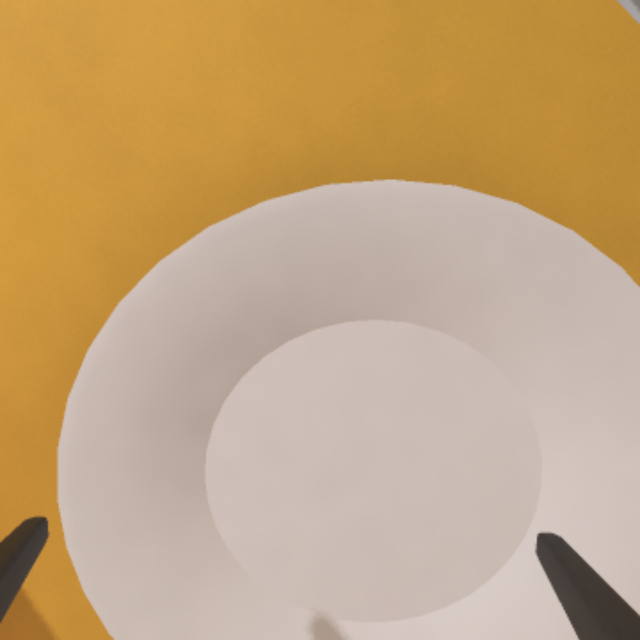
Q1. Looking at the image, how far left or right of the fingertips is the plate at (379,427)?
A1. right: 2.0 cm

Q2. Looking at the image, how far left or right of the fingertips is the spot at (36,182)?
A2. left: 5.7 cm

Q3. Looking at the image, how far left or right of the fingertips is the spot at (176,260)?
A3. left: 2.3 cm

